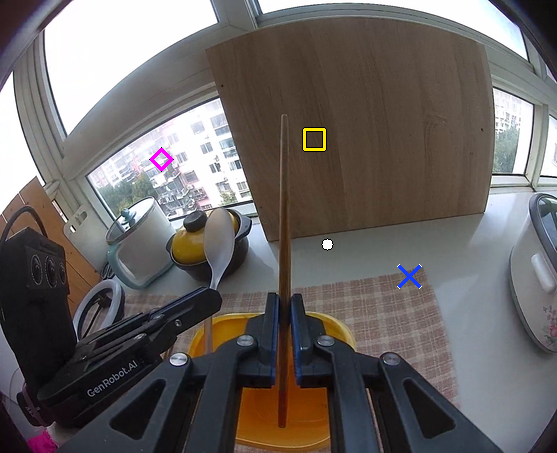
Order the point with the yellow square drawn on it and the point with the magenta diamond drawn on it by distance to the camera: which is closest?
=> The point with the yellow square drawn on it
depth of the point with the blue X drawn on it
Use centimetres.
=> 31.1 centimeters
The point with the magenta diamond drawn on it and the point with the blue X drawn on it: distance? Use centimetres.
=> 63.2 centimeters
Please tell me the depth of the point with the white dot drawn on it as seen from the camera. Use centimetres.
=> 41.8 centimeters
